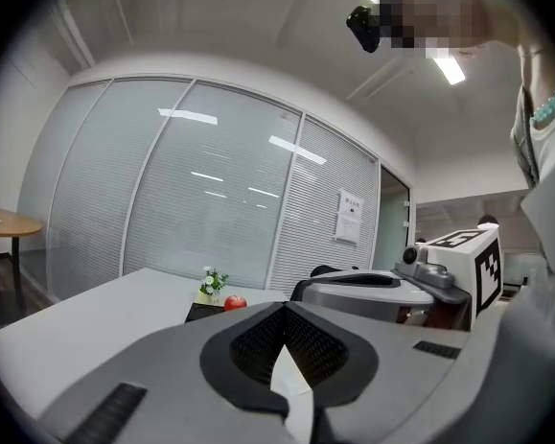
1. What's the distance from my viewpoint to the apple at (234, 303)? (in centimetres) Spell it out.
Forty-three centimetres.
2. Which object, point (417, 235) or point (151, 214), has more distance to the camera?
Point (417, 235).
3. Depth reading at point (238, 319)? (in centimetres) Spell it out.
Seven centimetres.
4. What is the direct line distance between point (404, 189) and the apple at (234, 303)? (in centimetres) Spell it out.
Two hundred seventy-two centimetres.
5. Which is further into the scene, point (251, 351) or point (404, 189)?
Point (404, 189).
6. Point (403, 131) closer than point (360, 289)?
Nope.
